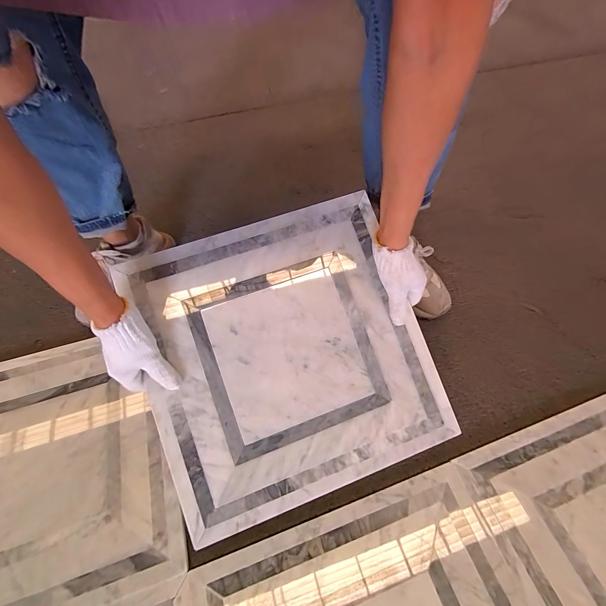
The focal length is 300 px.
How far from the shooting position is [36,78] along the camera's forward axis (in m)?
0.320

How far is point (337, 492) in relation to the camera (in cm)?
44.9

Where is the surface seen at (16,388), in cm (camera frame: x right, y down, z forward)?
(-48.3, 14.5, 50.9)

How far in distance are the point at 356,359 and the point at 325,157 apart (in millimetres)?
671

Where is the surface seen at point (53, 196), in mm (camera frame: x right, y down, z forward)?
(-230, -98, 279)

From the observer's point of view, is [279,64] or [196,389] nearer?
[196,389]

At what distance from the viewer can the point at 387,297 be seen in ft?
1.500

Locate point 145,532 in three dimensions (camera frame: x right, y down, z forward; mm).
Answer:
(-220, 320, 421)

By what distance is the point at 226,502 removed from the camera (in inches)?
15.94

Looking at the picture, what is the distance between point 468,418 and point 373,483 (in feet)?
0.640

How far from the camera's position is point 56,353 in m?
0.554

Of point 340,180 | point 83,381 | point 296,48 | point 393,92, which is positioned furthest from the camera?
point 296,48

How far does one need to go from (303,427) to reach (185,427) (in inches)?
6.35

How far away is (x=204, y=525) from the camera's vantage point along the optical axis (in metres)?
0.398

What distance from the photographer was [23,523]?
428 mm

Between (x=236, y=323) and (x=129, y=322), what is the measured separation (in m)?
0.135

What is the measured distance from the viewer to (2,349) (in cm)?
56.4

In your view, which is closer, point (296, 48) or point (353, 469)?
point (353, 469)

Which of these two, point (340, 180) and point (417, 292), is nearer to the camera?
point (417, 292)

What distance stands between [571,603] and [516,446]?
17.9 cm

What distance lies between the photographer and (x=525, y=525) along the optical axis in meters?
0.420

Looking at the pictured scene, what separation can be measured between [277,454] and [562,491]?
0.425m

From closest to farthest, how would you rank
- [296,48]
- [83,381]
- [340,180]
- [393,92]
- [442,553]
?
[393,92], [442,553], [83,381], [340,180], [296,48]
